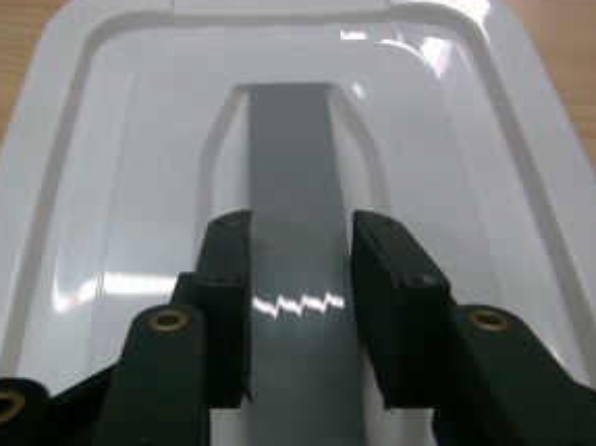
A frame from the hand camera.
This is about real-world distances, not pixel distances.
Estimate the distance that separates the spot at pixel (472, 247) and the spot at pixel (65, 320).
about 11.6 cm

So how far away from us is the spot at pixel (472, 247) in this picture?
about 13.3 cm

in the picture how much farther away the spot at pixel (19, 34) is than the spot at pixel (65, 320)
about 5.6 cm

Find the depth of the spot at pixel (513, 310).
about 12.6 cm

